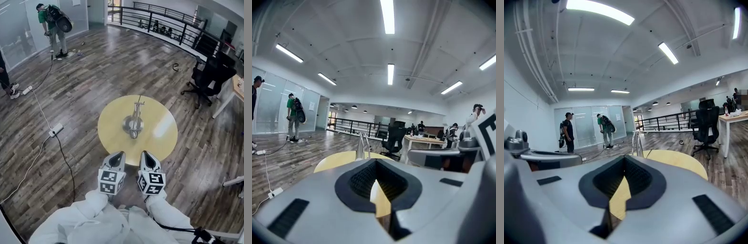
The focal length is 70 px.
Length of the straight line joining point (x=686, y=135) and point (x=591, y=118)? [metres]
I'd say 5.06 meters.

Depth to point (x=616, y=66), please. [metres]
Approximately 3.03 meters.

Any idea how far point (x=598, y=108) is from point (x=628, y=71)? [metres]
Approximately 2.94 meters.

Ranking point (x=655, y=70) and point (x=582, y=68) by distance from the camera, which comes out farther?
Point (x=655, y=70), it's more distant.

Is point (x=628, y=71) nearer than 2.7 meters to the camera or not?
No

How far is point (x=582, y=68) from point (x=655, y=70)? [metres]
Around 3.87 meters.

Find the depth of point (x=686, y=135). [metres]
Its depth is about 2.63 meters.

